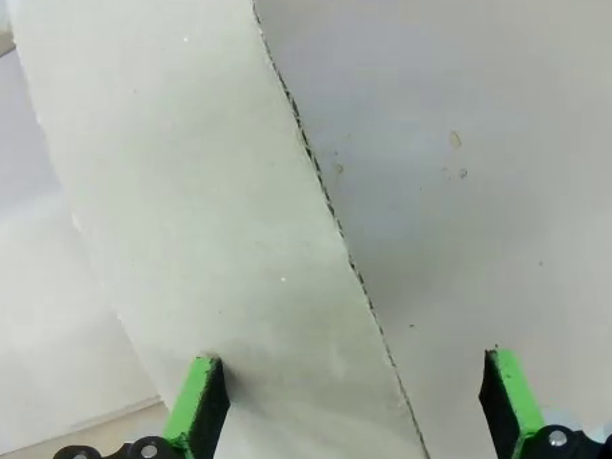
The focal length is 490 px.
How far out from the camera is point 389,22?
27.7 cm

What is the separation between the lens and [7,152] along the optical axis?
0.262 m

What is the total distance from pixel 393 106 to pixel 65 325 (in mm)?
250

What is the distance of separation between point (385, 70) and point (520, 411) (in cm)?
22.7

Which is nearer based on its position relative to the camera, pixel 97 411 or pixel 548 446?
pixel 548 446

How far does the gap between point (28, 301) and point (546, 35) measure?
391 mm

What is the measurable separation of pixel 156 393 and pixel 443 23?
30.3 centimetres

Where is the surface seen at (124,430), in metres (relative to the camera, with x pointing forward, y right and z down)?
(0.286, -0.121, 0.131)

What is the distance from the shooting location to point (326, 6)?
272mm

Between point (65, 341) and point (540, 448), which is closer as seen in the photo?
point (540, 448)

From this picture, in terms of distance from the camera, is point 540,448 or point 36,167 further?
point 36,167

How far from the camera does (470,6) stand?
280 mm

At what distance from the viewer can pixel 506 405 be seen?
4.36 inches

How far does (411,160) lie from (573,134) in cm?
12.6

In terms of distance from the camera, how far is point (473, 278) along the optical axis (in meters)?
0.309

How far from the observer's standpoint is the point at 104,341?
0.286 meters

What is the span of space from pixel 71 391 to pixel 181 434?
23.1 centimetres

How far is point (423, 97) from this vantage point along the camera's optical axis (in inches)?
11.30

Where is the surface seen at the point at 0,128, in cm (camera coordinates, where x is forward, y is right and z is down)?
(25.9, -19.3, -6.3)

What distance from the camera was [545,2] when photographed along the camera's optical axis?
28.4 centimetres

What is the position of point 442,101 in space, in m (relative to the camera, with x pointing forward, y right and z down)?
(0.288, 0.085, -0.081)
